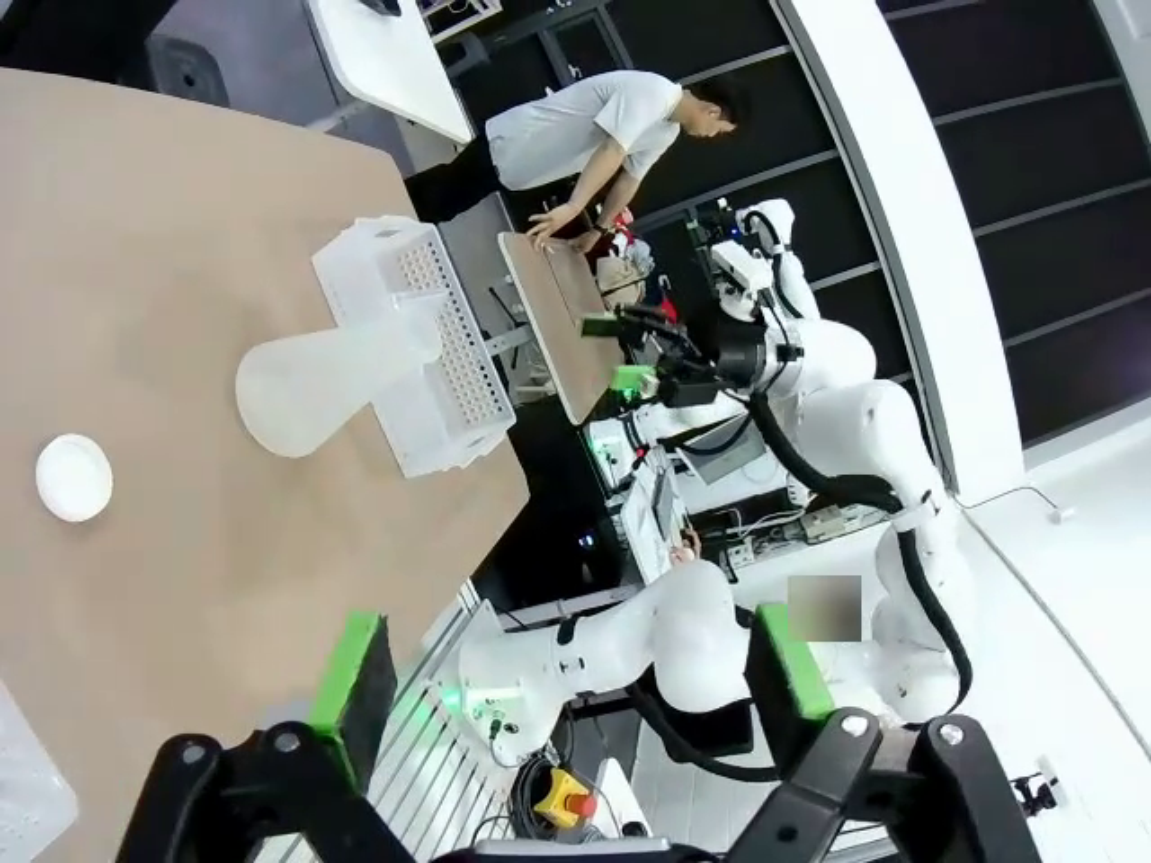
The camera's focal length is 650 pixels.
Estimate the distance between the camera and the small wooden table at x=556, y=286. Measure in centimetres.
209.8

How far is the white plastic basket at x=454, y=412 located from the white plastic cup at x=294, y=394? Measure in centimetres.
38.1

